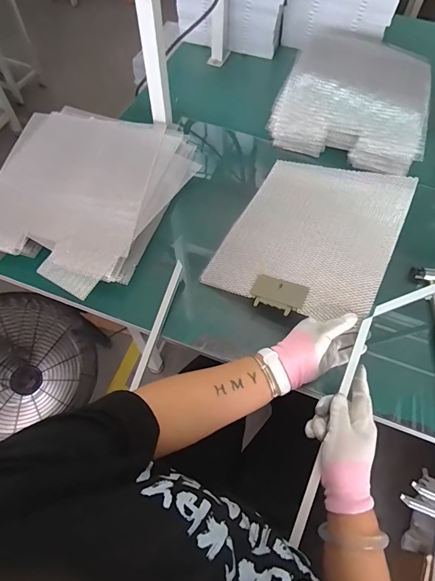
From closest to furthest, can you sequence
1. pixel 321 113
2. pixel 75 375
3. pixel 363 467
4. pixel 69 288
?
1. pixel 363 467
2. pixel 69 288
3. pixel 321 113
4. pixel 75 375

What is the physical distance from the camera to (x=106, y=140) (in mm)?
738

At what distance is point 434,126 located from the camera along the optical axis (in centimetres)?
85.4

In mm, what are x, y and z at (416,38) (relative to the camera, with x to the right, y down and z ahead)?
(547, -690, 1000)

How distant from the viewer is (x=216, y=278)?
0.628 meters

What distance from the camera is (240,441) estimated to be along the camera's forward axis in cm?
72.5

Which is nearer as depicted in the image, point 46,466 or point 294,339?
point 46,466

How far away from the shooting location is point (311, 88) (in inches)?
28.73

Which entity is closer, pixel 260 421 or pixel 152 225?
pixel 152 225

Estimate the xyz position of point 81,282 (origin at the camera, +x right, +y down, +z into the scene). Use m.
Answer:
(-0.209, -0.012, 0.571)

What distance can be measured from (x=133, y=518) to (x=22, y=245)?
0.499 m

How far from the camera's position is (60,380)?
1066 millimetres

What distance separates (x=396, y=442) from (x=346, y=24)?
1.169 m

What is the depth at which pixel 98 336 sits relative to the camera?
1281 mm

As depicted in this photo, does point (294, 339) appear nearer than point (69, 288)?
Yes

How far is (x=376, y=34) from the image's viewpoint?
2.922 feet

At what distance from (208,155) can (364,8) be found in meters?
0.560

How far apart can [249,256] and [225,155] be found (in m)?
0.643

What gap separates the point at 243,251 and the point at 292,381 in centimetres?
25.2

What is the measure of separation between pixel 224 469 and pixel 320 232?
485 mm

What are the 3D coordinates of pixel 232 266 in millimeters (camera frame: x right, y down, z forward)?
(28, -40, 630)

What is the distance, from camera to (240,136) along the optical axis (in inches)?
44.61

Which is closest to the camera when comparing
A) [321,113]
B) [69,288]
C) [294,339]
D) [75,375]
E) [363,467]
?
[363,467]
